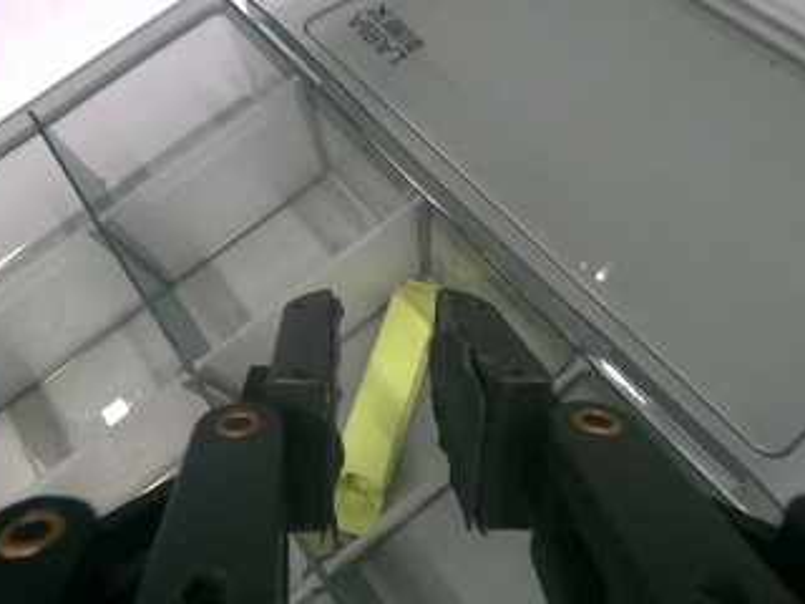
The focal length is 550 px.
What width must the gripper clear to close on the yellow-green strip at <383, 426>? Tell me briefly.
Around 1.4 centimetres, I'd say.
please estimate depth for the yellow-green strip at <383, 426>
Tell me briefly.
Depth: 13.3 centimetres.
